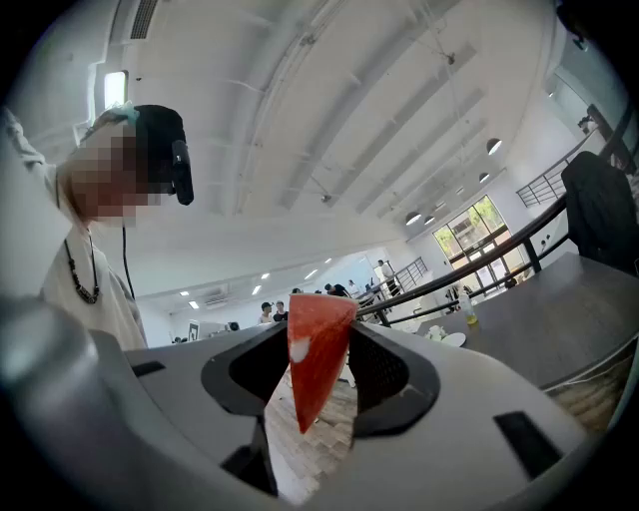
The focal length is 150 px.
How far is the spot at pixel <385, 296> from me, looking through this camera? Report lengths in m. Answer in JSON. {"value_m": 4.21}
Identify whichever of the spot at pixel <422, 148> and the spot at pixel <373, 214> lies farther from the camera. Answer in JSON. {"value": "spot at pixel <373, 214>"}
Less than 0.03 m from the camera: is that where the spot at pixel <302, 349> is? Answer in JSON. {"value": false}
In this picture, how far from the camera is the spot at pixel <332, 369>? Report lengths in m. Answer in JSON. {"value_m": 0.08}
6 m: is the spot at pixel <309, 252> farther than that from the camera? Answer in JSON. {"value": false}
